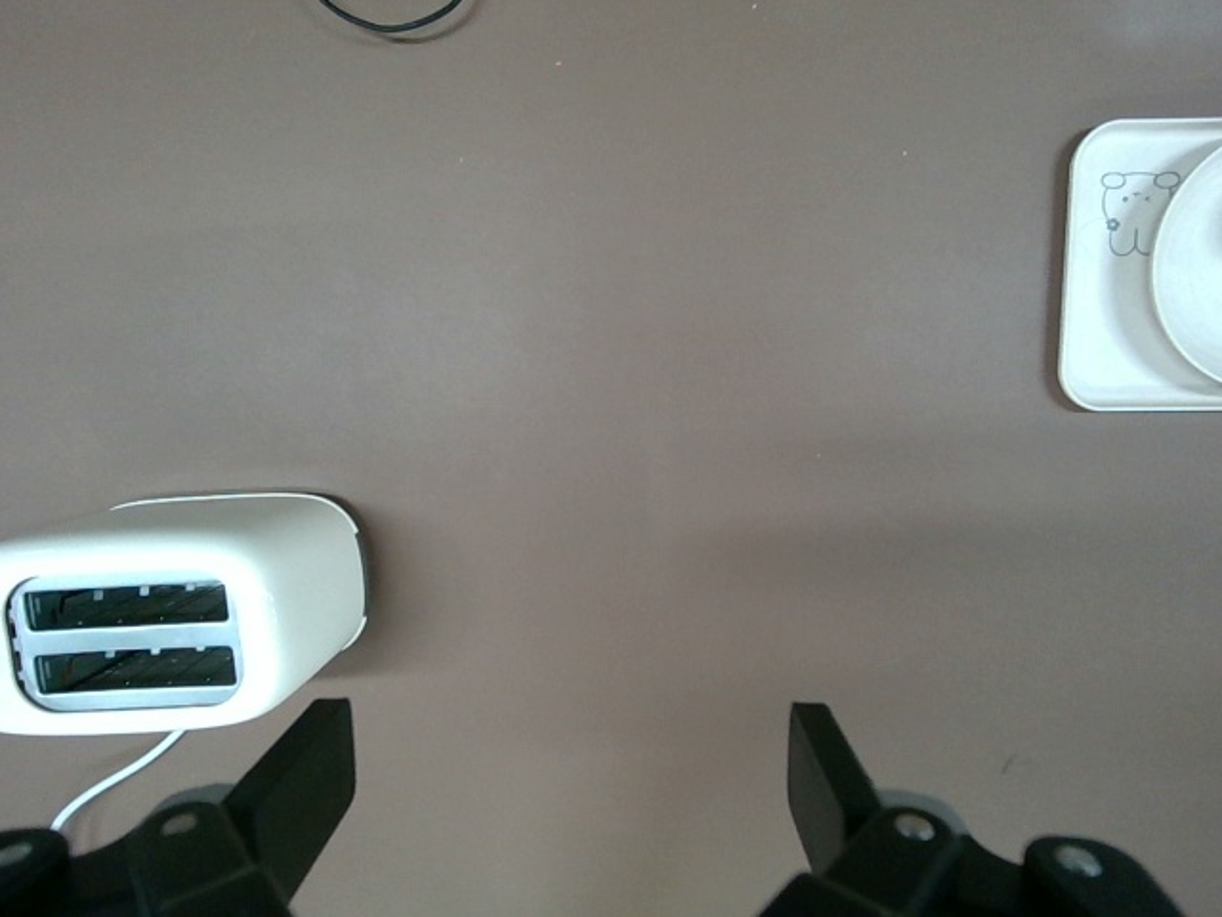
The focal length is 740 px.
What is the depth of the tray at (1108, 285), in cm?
56.8
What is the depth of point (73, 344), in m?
0.593
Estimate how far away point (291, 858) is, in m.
0.126
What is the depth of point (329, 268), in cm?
58.3
